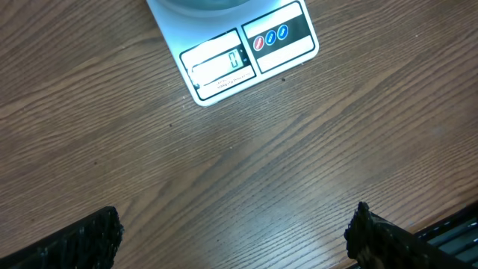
If the hand keeps moving straight where it points, how far until the fingertips are level with the white scale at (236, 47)? Use metres. Just the number. 0.204
For the white scale, what's the left/right correction for the gripper? Use metres. Just the number. Use signs: + is right. -0.003
In the wrist-mounted camera's picture, how far above or below the tool's aim does the white scale appear? Use metres. Just the number. Count up as positive. 0.042
